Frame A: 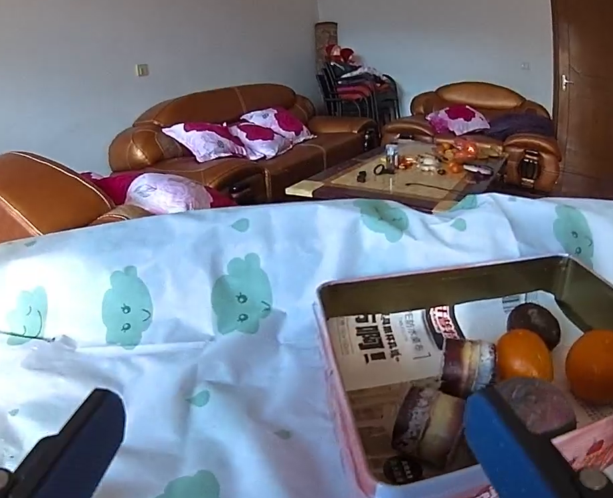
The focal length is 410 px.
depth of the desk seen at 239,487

0.165 m

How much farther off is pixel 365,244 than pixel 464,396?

0.107 m

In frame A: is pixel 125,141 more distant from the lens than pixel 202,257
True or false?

true

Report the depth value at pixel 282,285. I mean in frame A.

0.293 m

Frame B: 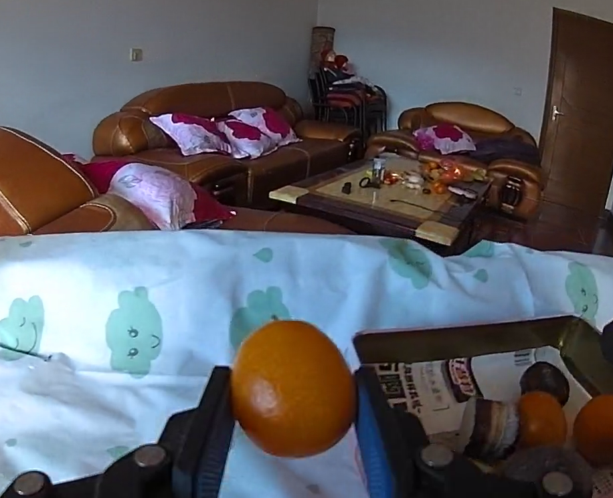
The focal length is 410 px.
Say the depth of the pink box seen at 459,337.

0.257 m

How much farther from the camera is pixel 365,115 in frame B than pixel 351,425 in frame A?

3.777 m

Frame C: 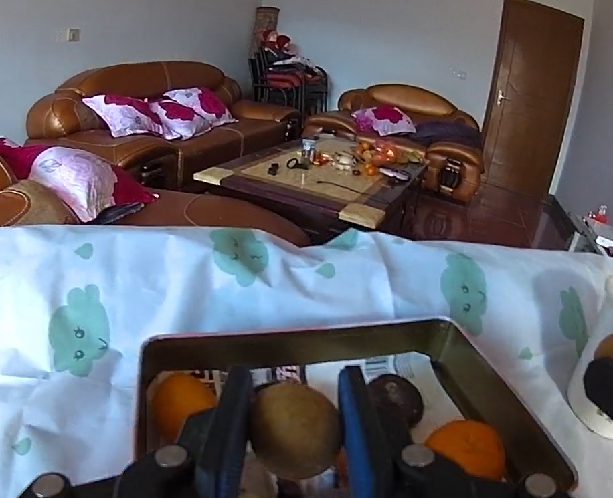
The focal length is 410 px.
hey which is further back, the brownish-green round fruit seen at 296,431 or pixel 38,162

pixel 38,162

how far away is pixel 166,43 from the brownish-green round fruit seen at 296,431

3.590 m

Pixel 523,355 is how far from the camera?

0.291 m

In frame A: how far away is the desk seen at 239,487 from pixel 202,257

0.175 m

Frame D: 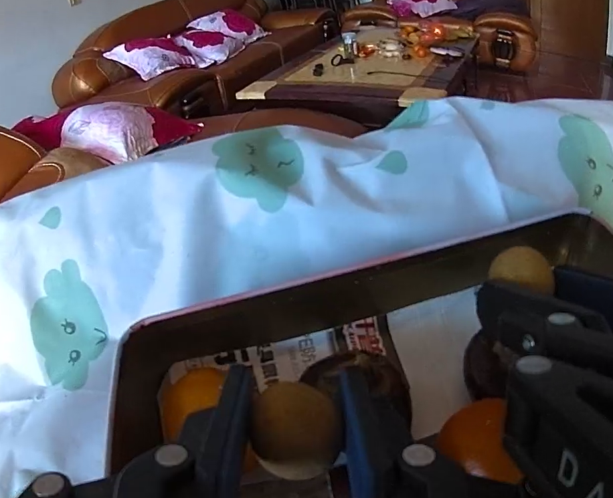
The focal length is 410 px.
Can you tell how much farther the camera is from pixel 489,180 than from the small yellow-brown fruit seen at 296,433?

0.078 m

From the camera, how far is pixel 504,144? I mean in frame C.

3.855 m

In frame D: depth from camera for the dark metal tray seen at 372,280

0.148 m

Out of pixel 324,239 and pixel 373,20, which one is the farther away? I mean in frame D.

pixel 373,20

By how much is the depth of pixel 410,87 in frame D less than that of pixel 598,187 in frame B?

2.198 m

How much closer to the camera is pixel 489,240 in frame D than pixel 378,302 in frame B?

0.138 m

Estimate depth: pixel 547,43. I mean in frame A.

3.220 m

